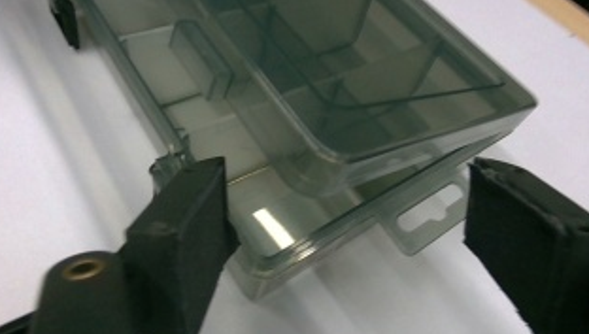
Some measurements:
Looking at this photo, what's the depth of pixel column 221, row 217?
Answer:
Approximately 9.0 cm
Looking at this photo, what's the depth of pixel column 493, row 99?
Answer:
Approximately 17.2 cm
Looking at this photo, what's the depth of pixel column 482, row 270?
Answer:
Approximately 16.7 cm
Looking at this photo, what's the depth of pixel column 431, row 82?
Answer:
Approximately 19.2 cm
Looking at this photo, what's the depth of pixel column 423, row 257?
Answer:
Approximately 16.6 cm
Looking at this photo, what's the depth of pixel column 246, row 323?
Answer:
Approximately 14.0 cm
